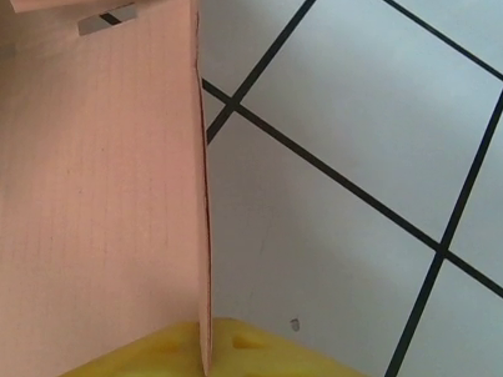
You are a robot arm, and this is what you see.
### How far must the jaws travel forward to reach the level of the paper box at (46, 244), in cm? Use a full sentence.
Moving straight along its axis, the tool tip reaches the level of the paper box at (46, 244) after 4.7 cm.

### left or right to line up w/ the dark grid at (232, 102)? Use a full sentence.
Relative to my fingers, the dark grid at (232, 102) is on my right.

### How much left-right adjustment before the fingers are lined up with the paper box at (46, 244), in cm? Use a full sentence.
The TCP must translate sideways to align with the paper box at (46, 244), by 4.4 cm to the left.

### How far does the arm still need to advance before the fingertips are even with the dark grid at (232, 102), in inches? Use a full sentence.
Projected onto the approach axis, the distance from the fingertips to the dark grid at (232, 102) comes to 4.7 in.

